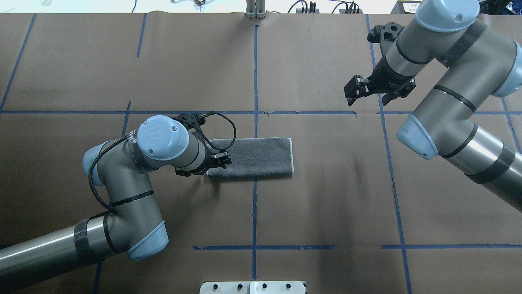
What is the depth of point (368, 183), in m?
0.82
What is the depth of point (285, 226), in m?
0.77
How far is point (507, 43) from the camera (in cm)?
42.9
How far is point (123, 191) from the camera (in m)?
0.50
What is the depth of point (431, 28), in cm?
44.5
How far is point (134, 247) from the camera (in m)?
0.50
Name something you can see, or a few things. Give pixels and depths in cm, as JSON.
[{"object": "aluminium frame post", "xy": [255, 9], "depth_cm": 99.1}]
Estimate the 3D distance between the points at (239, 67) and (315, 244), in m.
0.60
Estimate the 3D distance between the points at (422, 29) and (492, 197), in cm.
63.2
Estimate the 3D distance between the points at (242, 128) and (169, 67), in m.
0.33
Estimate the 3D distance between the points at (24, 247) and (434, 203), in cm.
93.6
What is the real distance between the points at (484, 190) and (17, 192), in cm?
132.4
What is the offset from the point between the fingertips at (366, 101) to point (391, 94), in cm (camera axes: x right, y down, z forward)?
3.3, -0.7, -6.9
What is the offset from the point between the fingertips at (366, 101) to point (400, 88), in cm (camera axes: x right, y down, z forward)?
2.6, -0.8, -12.8
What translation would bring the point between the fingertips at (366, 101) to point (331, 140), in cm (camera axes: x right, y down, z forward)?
-5.5, 9.6, 13.6
